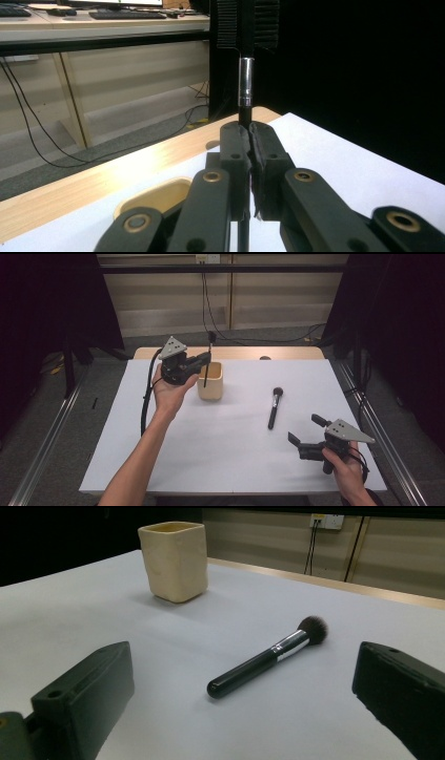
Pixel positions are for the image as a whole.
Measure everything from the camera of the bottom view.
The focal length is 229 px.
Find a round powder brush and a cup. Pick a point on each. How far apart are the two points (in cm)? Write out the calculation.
Round powder brush: pixel (268, 658), depth ≈ 23.1 cm
Cup: pixel (174, 562), depth ≈ 32.5 cm
Difference in the image plane ≈ 17.1 cm
Depth difference = 32.5 - 23.1 = 9.4 cm
Distance = sqrt(difference in the image plane^2 + depth difference^2) = sqrt(17.1^2 + 9.4^2) = 19.5 cm
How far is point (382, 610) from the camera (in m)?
0.332
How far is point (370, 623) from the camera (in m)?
0.303
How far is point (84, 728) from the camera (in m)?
0.061
